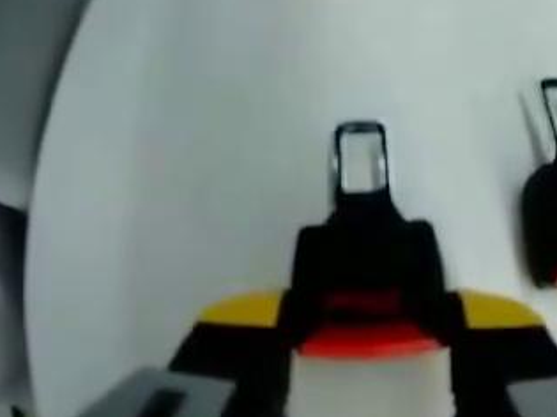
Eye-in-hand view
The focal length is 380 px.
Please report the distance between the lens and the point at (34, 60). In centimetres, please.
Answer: 22.4 centimetres
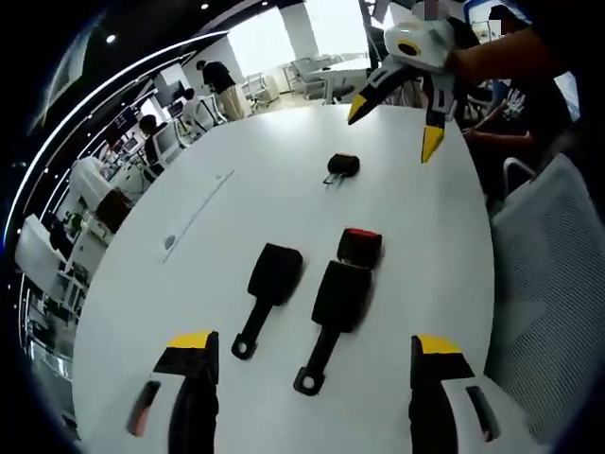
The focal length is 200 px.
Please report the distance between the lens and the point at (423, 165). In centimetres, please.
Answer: 33.1 centimetres
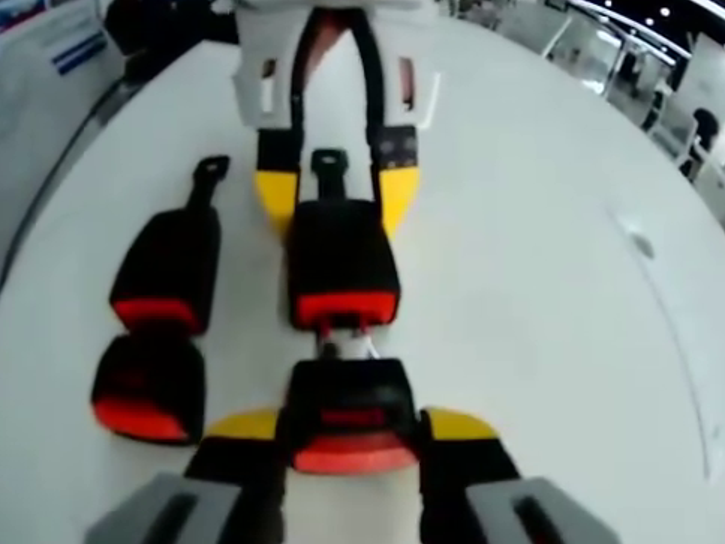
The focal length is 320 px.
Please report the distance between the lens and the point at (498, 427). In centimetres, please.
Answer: 13.8 centimetres
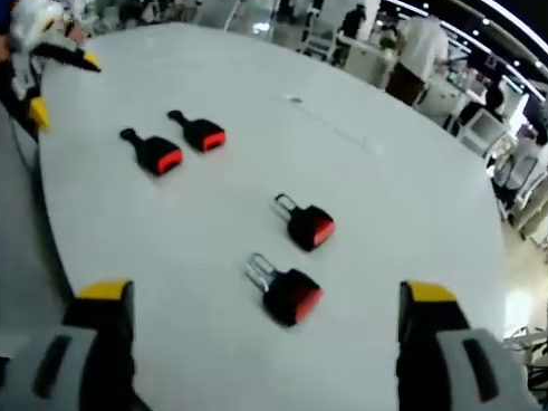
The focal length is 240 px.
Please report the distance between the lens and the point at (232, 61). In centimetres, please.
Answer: 76.5 centimetres
